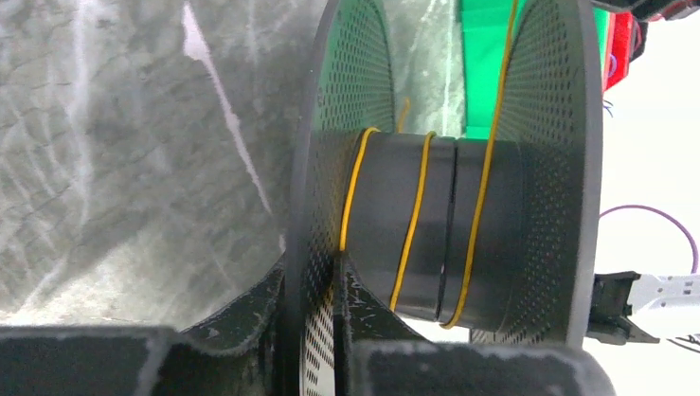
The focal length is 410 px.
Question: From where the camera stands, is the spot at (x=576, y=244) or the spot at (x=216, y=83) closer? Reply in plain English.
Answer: Looks like the spot at (x=576, y=244).

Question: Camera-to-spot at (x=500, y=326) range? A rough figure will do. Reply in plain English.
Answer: It's 147 millimetres away.

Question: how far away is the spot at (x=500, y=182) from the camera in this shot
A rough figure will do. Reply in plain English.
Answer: Approximately 150 millimetres.

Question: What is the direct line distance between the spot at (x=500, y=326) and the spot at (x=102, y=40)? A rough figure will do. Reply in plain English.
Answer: Straight line: 171 millimetres.

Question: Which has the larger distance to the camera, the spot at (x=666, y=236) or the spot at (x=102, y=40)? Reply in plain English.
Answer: The more distant is the spot at (x=666, y=236).

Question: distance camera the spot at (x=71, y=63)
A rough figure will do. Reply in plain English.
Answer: About 131 millimetres from the camera.

